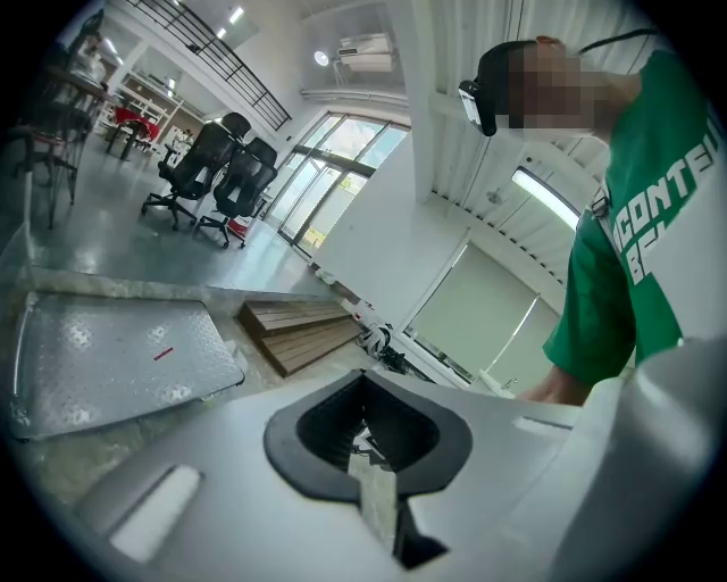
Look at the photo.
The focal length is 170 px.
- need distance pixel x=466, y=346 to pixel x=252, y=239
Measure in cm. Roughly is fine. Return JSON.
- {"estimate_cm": 421}
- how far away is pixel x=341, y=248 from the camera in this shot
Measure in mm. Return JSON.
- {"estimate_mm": 3465}
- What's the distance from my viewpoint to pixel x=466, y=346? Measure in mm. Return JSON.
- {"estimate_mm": 2845}
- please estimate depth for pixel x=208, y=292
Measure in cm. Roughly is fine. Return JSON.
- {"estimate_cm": 95}
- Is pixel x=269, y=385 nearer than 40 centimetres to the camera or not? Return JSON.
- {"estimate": false}
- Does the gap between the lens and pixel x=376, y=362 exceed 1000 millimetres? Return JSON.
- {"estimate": true}
